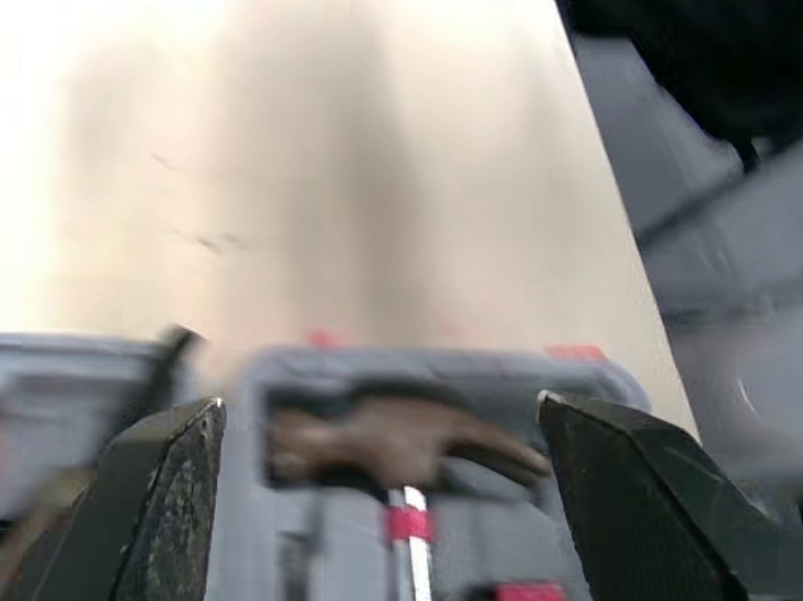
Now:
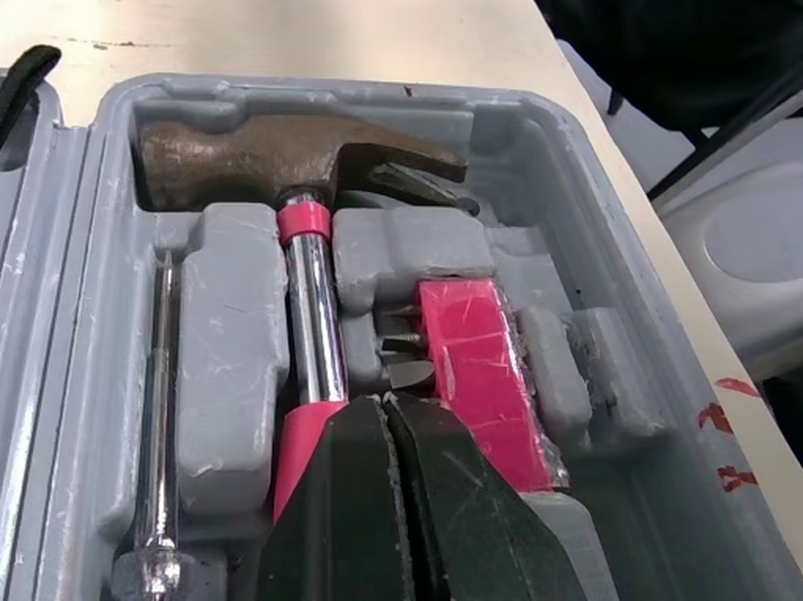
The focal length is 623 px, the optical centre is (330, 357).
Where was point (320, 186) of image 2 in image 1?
[419, 482]
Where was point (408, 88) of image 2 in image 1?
[497, 364]
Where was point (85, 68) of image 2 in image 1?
[191, 266]
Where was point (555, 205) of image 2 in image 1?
hidden
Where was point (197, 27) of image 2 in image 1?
[290, 208]
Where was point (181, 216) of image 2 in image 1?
[300, 502]
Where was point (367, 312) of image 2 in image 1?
out of view
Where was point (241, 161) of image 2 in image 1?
[352, 452]
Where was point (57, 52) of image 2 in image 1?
[193, 340]
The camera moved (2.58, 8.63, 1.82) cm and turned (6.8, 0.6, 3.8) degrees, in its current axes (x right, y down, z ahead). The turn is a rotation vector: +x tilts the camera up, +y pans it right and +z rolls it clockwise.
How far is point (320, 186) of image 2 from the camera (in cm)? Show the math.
Match in image 1: (419, 482)
Lens distortion: small
With the camera's turn undone = (419, 482) rotated by (-6.8, -0.6, -3.8) degrees = (426, 555)
Parallax in y = 555 - 186 = 369 px
Pixels from centre = 555 - 357 = 198 px
Depth = (focal length * move down - pixels from centre * move ahead) / parallax = (623 * 8.63 - 198 * 1.82) / 369 = (5376.49 - 360.36) / 369 = 5016.13 / 369 = 13.6 cm
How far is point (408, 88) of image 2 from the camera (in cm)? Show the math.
Match in image 1: (497, 364)
Lens distortion: small
With the camera's turn undone = (497, 364) rotated by (-6.8, -0.6, -3.8) degrees = (494, 427)
Parallax in y = 427 - 88 = 339 px
Pixels from centre = 427 - 357 = 70 px
Depth = (focal length * move down - pixels from centre * move ahead) / parallax = (623 * 8.63 - 70 * 1.82) / 339 = (5376.49 - 127.4) / 339 = 5249.09 / 339 = 15.5 cm
